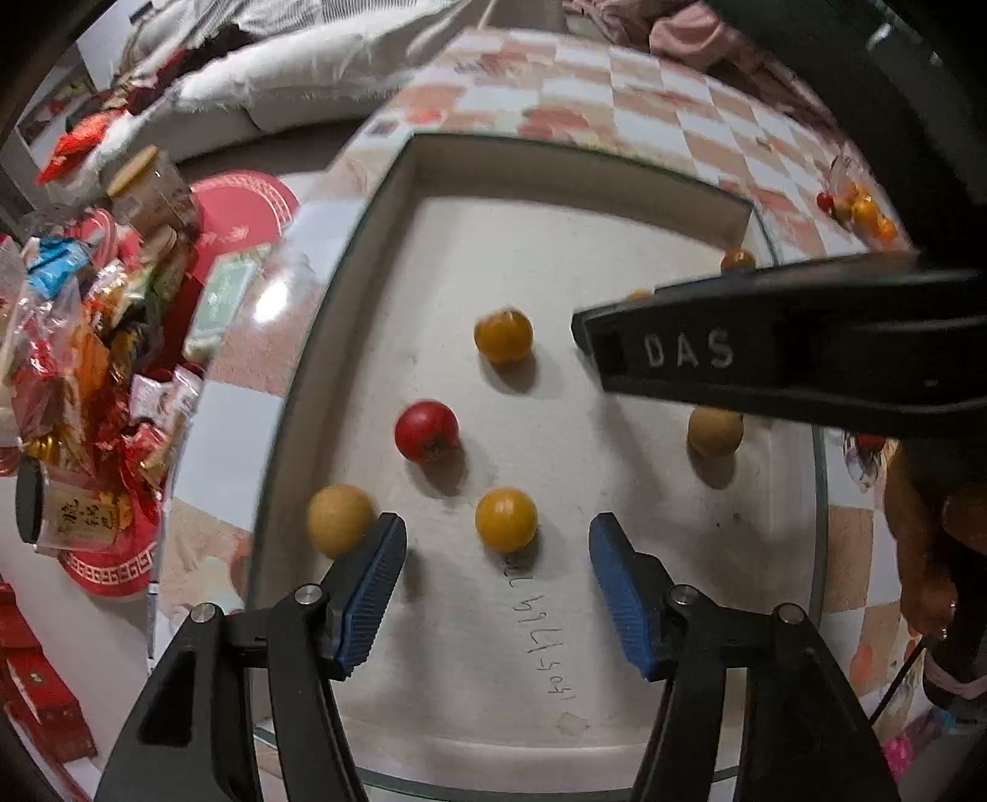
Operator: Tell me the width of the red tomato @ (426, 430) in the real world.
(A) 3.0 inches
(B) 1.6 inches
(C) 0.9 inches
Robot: C
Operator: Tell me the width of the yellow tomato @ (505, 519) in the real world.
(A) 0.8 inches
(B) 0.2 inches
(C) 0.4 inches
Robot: A
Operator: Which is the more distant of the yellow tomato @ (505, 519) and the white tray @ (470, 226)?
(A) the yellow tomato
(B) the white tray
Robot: B
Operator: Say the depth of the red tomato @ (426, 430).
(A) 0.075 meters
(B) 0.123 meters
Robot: B
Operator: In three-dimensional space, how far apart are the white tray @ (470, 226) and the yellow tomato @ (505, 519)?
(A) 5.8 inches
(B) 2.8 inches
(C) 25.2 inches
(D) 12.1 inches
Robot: A
